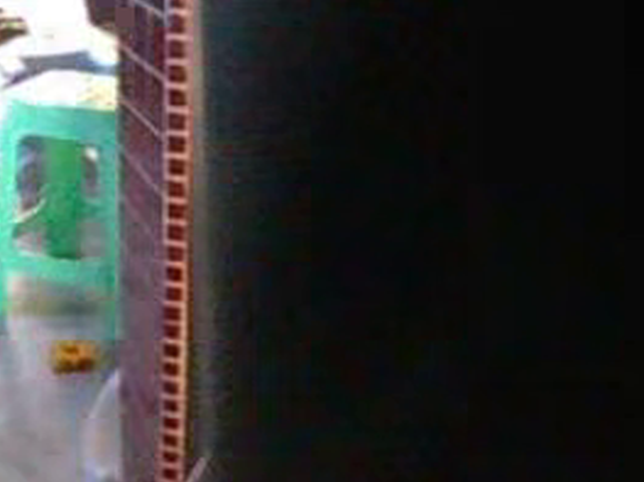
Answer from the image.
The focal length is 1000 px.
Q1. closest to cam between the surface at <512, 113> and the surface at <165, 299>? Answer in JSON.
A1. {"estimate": "surface at <512, 113>"}

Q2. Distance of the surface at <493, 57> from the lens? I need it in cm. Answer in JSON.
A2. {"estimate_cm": 5.2}

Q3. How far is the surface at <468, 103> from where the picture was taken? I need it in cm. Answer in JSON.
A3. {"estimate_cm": 5.3}

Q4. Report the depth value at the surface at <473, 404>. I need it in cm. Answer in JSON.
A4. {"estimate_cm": 5.7}

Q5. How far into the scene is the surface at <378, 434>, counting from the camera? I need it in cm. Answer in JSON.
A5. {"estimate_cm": 5.7}

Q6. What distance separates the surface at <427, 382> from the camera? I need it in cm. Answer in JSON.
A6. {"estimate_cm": 5.6}

